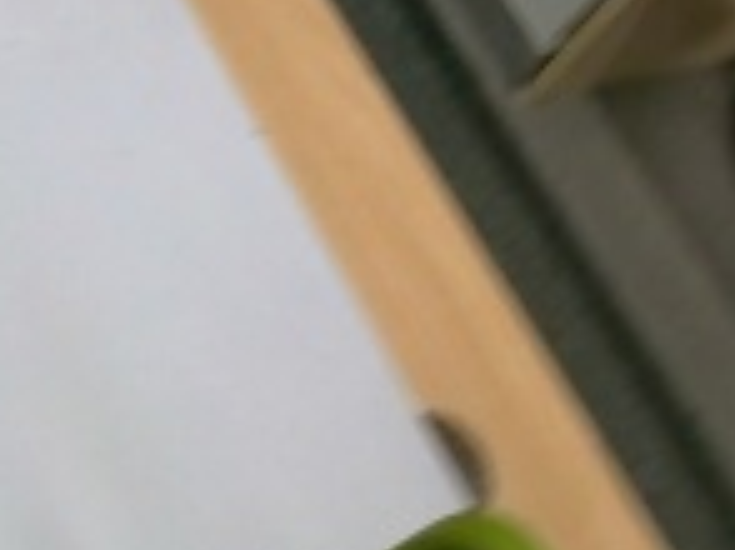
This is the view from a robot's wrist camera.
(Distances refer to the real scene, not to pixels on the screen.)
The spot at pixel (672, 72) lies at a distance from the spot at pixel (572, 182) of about 0.41 metres.
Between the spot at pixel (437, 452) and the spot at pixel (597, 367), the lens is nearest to the spot at pixel (437, 452).
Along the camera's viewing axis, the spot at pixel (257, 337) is 0.38 metres out.
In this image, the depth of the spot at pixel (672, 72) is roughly 1.88 metres.
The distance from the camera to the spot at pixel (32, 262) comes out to 0.35 metres.
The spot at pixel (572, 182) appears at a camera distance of 1.60 metres.
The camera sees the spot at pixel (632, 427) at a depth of 1.41 metres.
